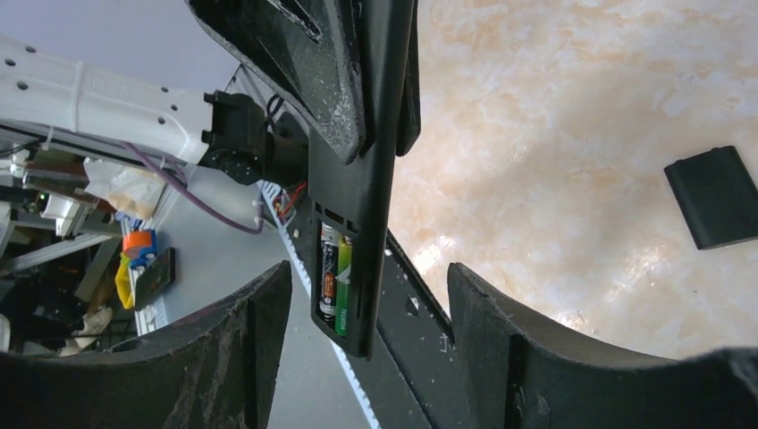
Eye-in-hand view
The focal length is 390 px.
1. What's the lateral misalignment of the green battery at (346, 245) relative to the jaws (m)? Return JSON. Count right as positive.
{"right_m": -0.008}
